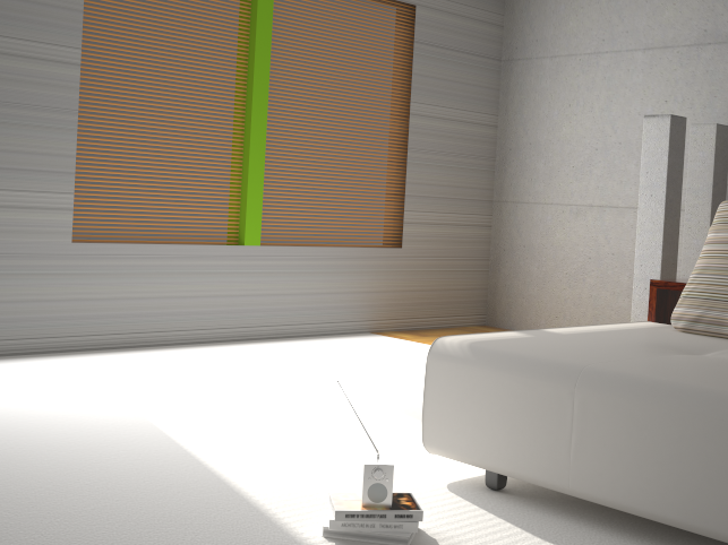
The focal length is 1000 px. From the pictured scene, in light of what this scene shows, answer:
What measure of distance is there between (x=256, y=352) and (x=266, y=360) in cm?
31

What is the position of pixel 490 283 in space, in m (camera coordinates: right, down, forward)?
(1.10, 0.09, 8.70)

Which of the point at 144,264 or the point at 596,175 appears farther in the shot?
the point at 596,175

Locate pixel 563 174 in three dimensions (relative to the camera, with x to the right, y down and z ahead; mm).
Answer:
(1631, -801, 8119)

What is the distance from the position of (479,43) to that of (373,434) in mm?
4871

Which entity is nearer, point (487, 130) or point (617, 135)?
point (617, 135)

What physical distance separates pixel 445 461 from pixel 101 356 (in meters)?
2.80

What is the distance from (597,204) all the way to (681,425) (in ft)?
16.7

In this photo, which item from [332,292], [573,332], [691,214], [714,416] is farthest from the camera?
[332,292]

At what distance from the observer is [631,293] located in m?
7.66

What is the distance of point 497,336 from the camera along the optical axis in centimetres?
388

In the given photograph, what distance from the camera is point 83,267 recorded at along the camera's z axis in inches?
242

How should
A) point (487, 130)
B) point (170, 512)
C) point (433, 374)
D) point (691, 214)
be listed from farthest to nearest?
point (487, 130) → point (691, 214) → point (433, 374) → point (170, 512)

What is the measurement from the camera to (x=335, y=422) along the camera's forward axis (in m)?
4.60

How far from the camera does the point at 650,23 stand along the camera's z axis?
7.50m

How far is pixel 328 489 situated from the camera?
3535 millimetres

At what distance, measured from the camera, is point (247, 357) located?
6288 mm

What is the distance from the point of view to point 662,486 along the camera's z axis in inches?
119

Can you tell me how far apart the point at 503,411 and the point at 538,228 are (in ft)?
16.4

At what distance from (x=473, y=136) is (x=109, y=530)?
600cm

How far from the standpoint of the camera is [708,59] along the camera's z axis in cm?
716

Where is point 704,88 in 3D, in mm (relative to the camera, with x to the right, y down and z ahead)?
(2484, -1340, 7180)

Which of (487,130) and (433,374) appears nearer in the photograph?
(433,374)
